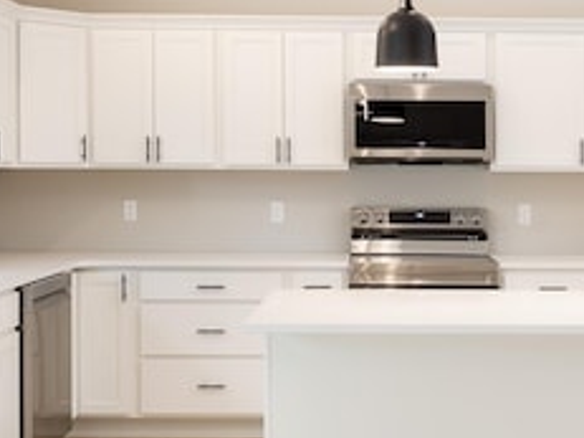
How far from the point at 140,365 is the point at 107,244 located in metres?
0.89

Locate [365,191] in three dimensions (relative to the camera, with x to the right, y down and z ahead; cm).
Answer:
(42, -16, 539)

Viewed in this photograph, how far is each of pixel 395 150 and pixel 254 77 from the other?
2.75ft

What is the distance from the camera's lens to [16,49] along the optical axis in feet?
15.9

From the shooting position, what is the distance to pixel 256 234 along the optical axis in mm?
5444

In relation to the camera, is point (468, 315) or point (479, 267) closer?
point (468, 315)

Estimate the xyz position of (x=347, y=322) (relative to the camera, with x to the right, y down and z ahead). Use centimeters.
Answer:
(17, 31, 291)

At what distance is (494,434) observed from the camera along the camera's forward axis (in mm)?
3189

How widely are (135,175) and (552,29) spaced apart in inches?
95.9

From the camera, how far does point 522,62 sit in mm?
4951

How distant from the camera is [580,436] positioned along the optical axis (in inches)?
125

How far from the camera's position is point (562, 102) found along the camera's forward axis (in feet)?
16.3

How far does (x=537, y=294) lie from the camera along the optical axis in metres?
3.51

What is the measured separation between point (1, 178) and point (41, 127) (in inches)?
28.4

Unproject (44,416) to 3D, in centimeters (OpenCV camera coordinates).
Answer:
(-113, 89, 440)

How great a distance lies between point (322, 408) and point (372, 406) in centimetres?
17

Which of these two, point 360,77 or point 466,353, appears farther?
point 360,77

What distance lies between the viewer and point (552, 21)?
16.1ft

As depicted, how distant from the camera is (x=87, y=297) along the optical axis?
15.9 ft

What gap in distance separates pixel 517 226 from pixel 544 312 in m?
2.39

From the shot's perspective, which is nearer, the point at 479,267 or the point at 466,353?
the point at 466,353
